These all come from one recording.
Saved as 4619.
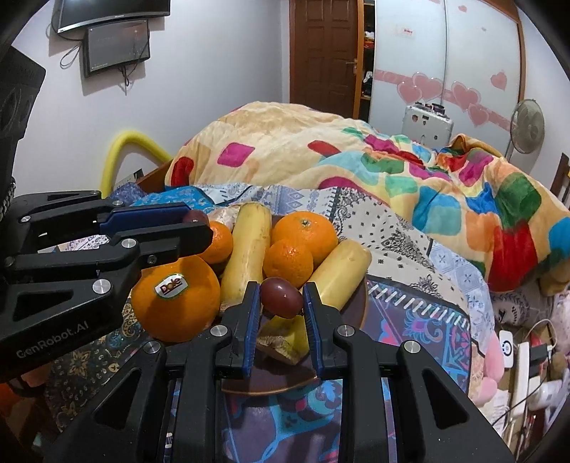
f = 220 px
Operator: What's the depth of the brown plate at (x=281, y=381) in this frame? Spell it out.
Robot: Twelve centimetres.
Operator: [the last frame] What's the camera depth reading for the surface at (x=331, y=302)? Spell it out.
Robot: Fourteen centimetres.
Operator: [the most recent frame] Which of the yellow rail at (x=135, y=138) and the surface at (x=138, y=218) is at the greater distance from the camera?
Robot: The yellow rail at (x=135, y=138).
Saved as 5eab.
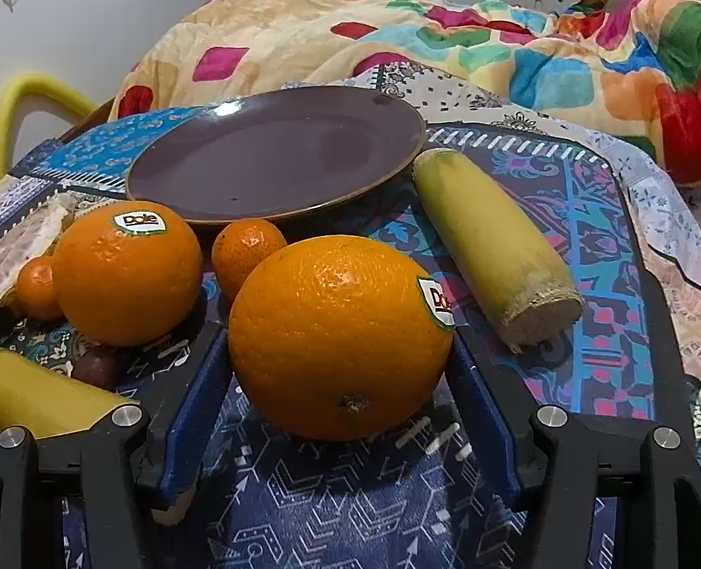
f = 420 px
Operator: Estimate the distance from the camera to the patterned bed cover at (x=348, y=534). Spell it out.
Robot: Eleven centimetres.
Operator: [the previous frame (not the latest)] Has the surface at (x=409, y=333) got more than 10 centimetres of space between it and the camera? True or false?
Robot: True.
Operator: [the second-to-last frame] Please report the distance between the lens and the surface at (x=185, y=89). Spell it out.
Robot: One hundred seventeen centimetres.
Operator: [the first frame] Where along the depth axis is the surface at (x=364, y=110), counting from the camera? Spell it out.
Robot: One hundred sixty-one centimetres.
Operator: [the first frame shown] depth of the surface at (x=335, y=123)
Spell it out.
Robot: Seventy-four centimetres.
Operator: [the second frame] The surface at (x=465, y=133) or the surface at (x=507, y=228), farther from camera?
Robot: The surface at (x=465, y=133).
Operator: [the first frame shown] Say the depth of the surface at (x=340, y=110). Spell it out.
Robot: Two hundred twelve centimetres.
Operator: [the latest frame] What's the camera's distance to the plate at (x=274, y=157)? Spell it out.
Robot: Twenty-six centimetres.
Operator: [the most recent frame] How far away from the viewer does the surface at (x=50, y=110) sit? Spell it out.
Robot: One hundred four centimetres.
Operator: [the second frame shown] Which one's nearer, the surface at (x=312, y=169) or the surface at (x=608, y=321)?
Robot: The surface at (x=608, y=321).
